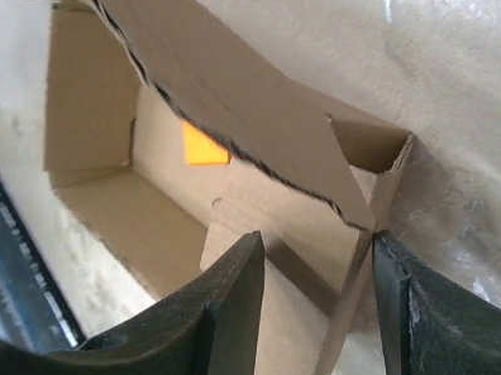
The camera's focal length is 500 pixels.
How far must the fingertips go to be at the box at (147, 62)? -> 80 mm
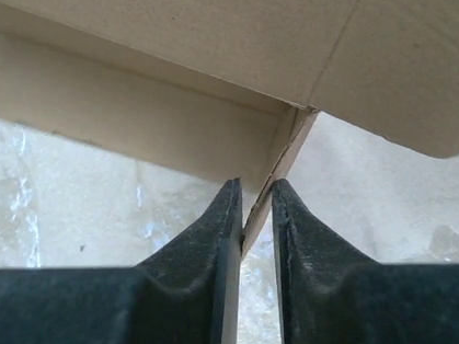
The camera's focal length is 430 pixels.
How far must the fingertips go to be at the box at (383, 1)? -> 74 mm
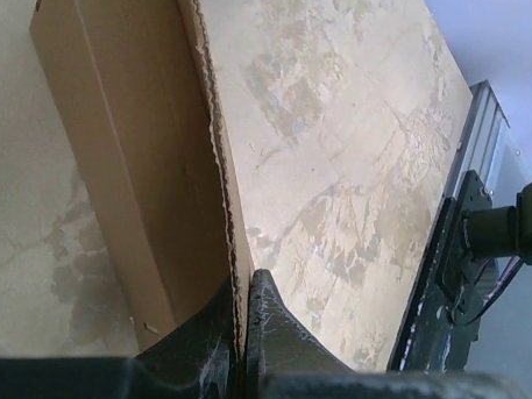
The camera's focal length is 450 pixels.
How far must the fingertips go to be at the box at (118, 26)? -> 114 mm
